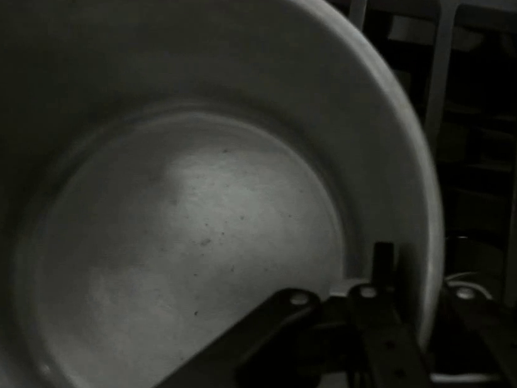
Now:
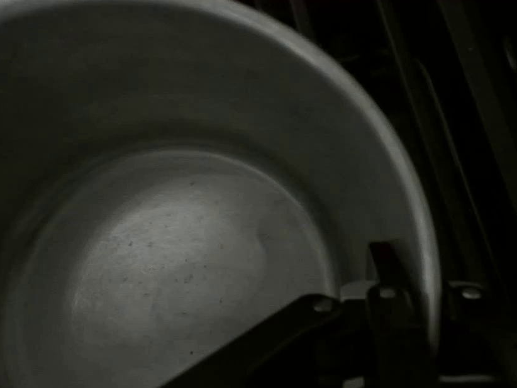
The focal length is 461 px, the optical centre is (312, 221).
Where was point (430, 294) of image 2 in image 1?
on the gripper
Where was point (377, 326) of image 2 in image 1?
on the gripper
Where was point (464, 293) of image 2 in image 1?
on the gripper
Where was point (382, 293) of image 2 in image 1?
on the gripper
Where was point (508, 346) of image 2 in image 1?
on the gripper
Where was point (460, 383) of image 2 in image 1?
on the gripper
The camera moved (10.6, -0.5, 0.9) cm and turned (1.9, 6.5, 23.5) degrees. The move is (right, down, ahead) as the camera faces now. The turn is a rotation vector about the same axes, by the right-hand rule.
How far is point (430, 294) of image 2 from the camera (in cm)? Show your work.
In image 1: it moves with the camera, so can't triangulate
Depth by eye ≈ 12.9 cm
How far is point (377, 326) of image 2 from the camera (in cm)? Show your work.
In image 1: it moves with the camera, so can't triangulate
Depth by eye ≈ 10.6 cm
